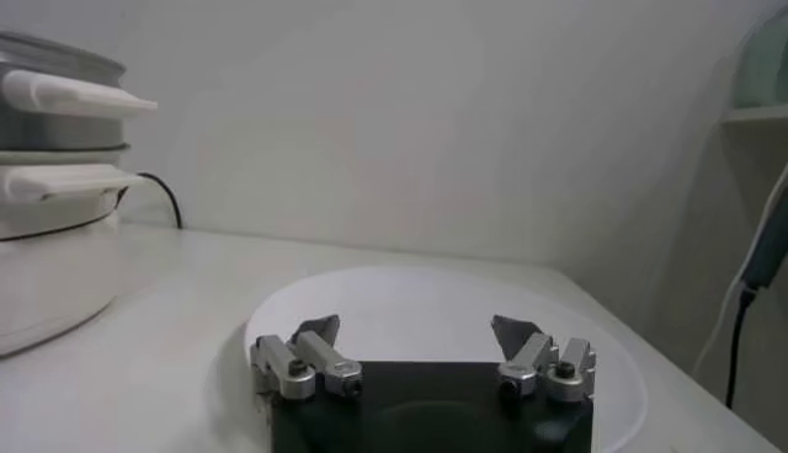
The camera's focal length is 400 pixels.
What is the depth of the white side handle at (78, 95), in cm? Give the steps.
Real span ≈ 2.2 cm
Edges: (76, 114), (81, 81)
Span in pixels = √((81 - 76)² + (114 - 81)²) = 33 px
Depth = focal length · real span / span in pixels = 400 · 2.2 / 33 = 26.7 cm
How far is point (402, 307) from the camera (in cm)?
44.5
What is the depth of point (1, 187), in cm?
25.4
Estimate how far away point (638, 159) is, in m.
0.636
